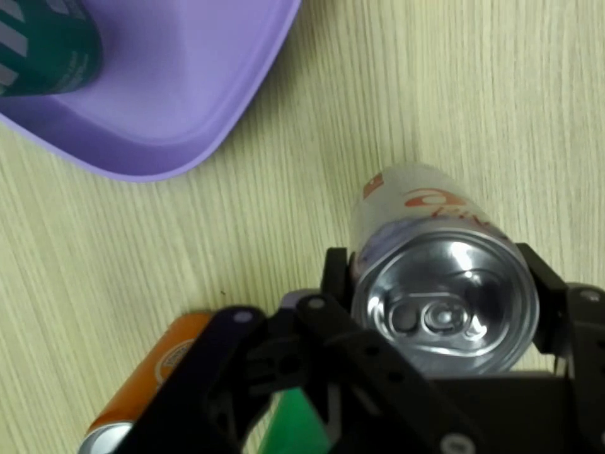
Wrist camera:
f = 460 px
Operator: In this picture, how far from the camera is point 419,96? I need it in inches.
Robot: Estimated at 10.2 in.
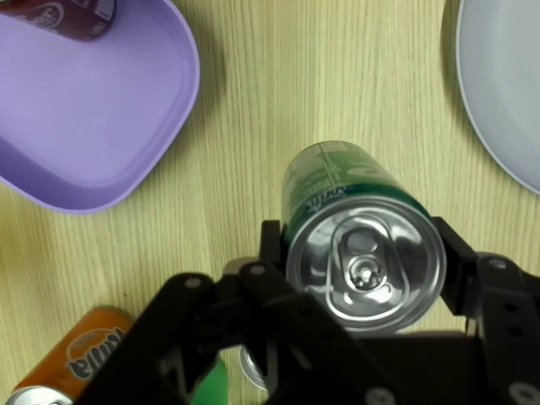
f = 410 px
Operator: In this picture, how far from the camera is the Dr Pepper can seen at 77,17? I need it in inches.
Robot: Estimated at 10.5 in.
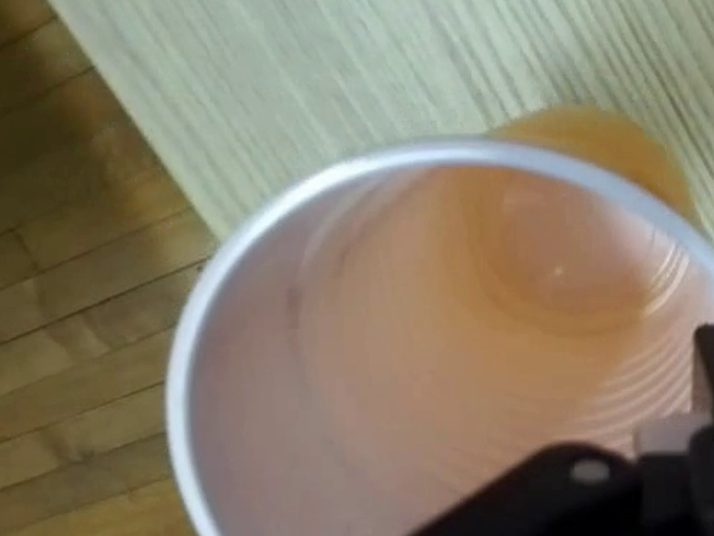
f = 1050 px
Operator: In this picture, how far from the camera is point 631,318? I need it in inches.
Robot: Estimated at 9.4 in.
